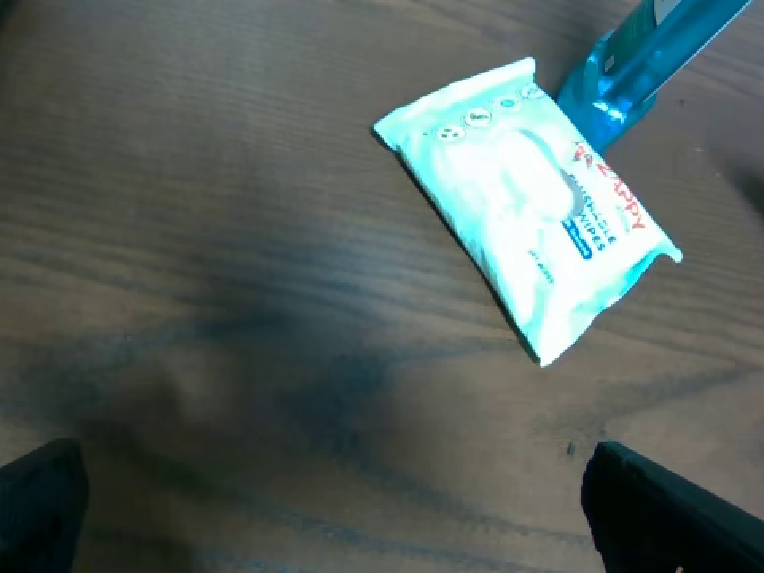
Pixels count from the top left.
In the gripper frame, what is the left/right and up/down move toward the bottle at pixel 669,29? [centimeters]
The alignment correction needed for the bottle at pixel 669,29 in the gripper frame is 14.1 cm right and 7.5 cm up.
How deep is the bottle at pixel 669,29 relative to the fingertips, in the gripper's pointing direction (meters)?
The approach-axis offset between the TCP and the bottle at pixel 669,29 is 0.168 m.
